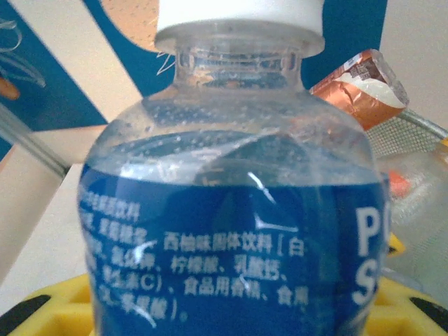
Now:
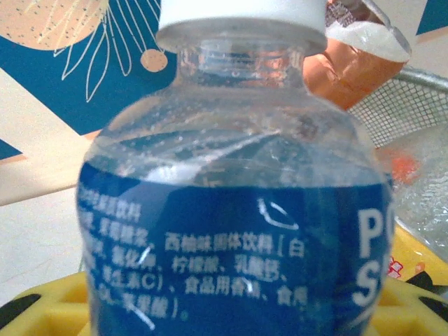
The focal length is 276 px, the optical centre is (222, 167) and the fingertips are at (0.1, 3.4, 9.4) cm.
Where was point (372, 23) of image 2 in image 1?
[379, 81]
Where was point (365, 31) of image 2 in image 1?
[374, 85]
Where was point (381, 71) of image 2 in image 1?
[383, 111]
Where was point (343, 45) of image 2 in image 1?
[360, 91]
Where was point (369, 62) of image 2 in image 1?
[376, 103]
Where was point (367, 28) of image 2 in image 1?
[376, 83]
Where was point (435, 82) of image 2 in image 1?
[429, 126]
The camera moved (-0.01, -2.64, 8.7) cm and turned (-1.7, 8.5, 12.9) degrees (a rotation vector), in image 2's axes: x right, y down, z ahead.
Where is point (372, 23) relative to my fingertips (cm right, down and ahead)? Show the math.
Match in image 1: (379, 81)
Lens distortion: small
Without the rotation = (379, 81) rotated by (1.7, -8.5, -12.9) degrees = (308, 51)
Parallax in x = 308 - 372 = -64 px
Pixels from centre = 308 - 222 = 86 px
Depth = (focal length * move right - pixels from centre * move ahead) / parallax = (276 * (-0.01) - 86 * 8.7) / (-64) = (-2.76 - 748.2) / (-64) = -750.96 / (-64) = 11.7 cm
Right of the camera = (x - centre x) * depth / focal length = (372 - 222) * 11.7 / 276 = 6.4 cm
Down from the camera = (y - centre y) * depth / focal length = (23 - 167) * 11.7 / 276 = -6.1 cm
From the fingertips = (right, down, depth) - fingertips = (6.4, -6.1, 11.7) - (0.1, 3.4, 9.4) = (6.3, -9.5, 2.3) cm
Would closing now pinch that exact spot? no
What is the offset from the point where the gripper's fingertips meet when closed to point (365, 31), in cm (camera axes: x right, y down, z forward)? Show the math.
Match in image 1: (374, 85)
Lens distortion: small
Without the rotation = (374, 85) rotated by (1.7, -8.5, -12.9) degrees = (305, 55)
Parallax in x = 305 - 365 = -60 px
Pixels from centre = 305 - 222 = 83 px
Depth = (focal length * move right - pixels from centre * move ahead) / parallax = (276 * (-0.01) - 83 * 8.7) / (-60) = (-2.76 - 722.1) / (-60) = -724.86 / (-60) = 12.1 cm
Right of the camera = (x - centre x) * depth / focal length = (365 - 222) * 12.1 / 276 = 6.3 cm
Down from the camera = (y - centre y) * depth / focal length = (31 - 167) * 12.1 / 276 = -6.0 cm
From the fingertips = (right, down, depth) - fingertips = (6.3, -6.0, 12.1) - (0.1, 3.4, 9.4) = (6.2, -9.4, 2.7) cm
Would closing now pinch that exact spot? no
